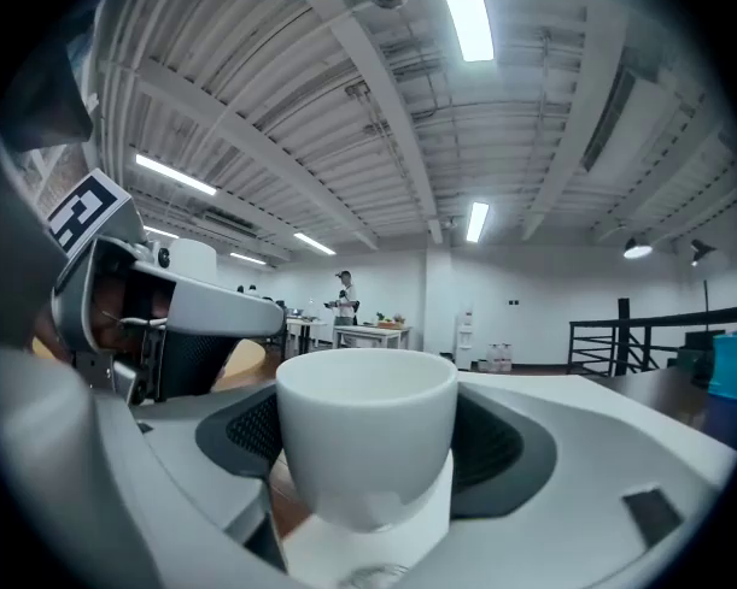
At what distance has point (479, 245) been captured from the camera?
3294mm

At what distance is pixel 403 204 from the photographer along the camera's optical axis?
2.879 meters

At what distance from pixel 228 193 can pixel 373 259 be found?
10.916 feet

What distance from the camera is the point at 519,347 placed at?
2.764m

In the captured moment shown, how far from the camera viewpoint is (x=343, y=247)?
4731 mm

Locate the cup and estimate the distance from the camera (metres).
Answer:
(366, 436), 0.065 metres

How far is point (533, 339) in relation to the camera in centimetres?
265.7

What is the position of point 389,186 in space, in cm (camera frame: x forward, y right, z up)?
(245.9, 30.5, 162.7)

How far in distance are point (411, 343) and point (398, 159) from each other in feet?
10.999

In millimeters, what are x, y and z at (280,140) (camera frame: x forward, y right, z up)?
(1631, -1050, 1828)

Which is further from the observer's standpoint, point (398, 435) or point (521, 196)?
point (521, 196)

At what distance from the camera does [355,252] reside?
4566 mm

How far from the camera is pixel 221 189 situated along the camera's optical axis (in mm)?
2363

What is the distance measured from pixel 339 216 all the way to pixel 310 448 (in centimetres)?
325.1

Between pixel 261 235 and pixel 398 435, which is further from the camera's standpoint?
pixel 261 235

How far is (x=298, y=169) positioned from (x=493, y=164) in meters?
2.531

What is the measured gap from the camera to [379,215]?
3288 mm

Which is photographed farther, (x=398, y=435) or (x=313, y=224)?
(x=313, y=224)
